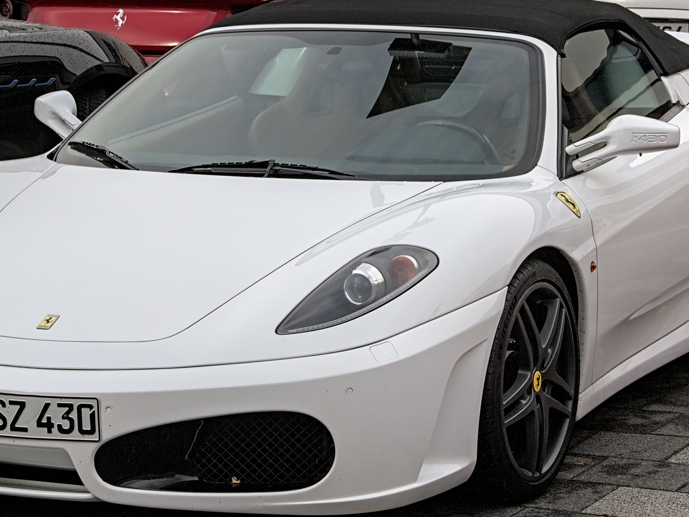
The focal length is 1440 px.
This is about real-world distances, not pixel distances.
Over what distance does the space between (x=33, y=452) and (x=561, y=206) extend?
159cm

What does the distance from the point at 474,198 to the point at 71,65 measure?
3812mm

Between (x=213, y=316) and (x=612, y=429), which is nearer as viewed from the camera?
(x=213, y=316)

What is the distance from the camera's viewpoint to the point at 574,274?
13.3 ft

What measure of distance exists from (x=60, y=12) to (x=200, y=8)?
0.93 metres

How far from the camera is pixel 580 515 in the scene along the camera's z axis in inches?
149

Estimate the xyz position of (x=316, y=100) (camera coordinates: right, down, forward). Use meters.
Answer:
(-0.09, -0.48, 4.42)

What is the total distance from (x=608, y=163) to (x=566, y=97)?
9.6 inches

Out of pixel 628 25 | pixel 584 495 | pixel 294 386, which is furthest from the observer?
pixel 628 25

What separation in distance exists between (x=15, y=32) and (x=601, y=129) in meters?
3.55

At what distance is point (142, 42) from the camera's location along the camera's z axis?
7.70 metres

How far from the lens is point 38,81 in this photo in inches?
274

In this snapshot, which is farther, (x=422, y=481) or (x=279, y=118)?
(x=279, y=118)

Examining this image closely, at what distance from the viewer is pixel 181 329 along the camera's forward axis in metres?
3.38

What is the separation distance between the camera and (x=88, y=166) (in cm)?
435

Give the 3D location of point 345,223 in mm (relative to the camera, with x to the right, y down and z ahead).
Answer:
(1, -90, 3721)

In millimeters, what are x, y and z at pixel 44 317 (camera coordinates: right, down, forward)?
(-728, 142, 3491)

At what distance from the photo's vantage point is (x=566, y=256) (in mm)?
3984

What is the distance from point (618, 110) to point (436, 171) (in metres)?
0.94

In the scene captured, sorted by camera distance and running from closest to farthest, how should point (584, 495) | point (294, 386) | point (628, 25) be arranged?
point (294, 386) < point (584, 495) < point (628, 25)

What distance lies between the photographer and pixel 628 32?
202 inches

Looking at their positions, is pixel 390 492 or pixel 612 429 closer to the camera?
pixel 390 492

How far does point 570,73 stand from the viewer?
178 inches
